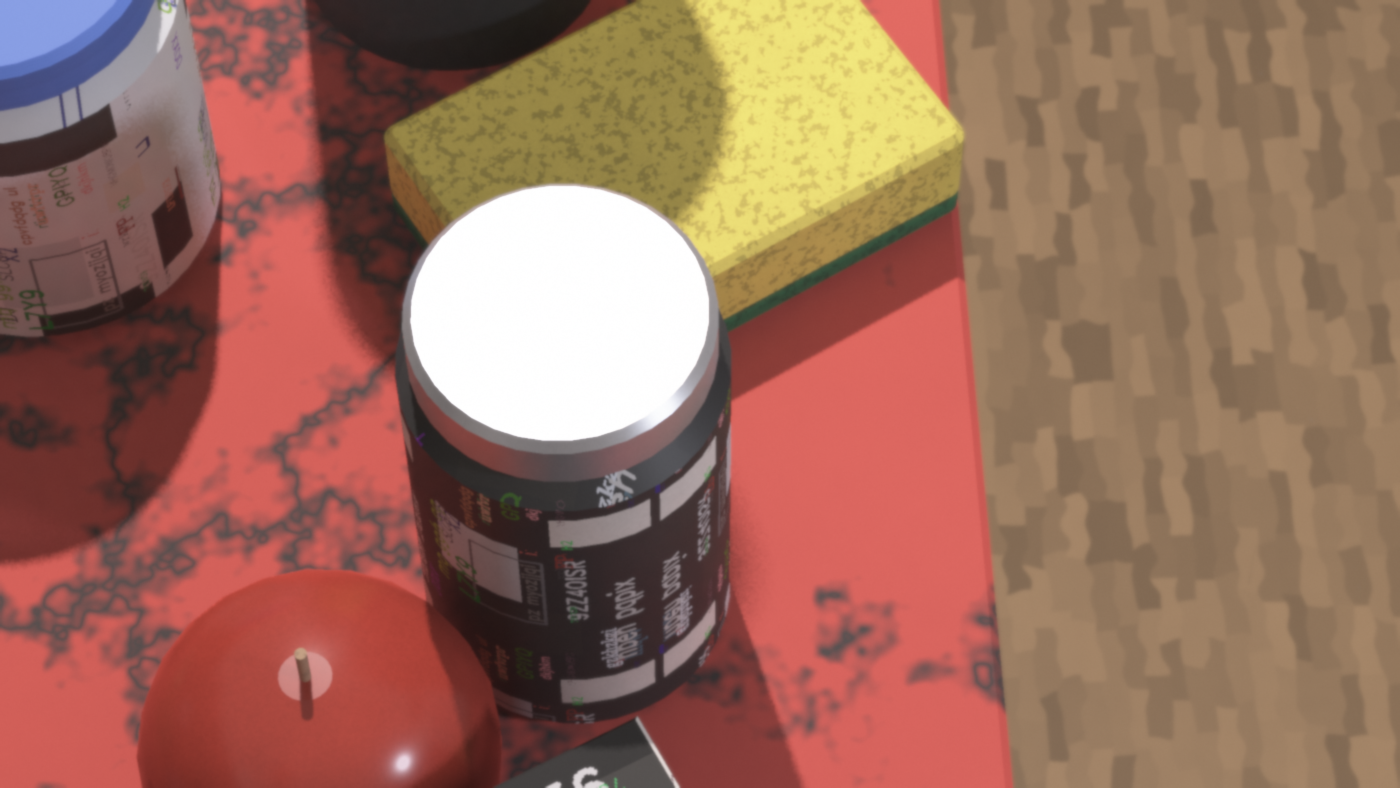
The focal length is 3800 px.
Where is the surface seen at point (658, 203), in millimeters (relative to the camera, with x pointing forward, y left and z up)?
(864, 9, 43)

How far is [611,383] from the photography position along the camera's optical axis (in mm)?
734

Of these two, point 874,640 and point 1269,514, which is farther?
point 1269,514

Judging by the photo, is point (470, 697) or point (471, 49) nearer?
point (470, 697)

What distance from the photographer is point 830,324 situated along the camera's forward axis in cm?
88.4

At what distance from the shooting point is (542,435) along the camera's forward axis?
28.67 inches

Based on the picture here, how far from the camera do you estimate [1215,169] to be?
188.7 centimetres

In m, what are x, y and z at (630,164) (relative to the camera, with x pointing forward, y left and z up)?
(0.870, 0.016, 0.053)

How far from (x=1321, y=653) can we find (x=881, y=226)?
0.916 m

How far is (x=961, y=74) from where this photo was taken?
1916 millimetres

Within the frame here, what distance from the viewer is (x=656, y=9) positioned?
0.892 meters

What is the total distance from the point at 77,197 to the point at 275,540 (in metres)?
0.089

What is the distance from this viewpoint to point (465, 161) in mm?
870

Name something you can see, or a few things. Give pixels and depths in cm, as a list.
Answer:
- sponge (705, 137): 87.3 cm

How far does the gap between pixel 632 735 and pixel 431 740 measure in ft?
0.138

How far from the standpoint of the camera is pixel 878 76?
88.2cm

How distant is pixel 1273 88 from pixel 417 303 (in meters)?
1.226

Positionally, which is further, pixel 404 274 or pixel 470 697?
pixel 404 274
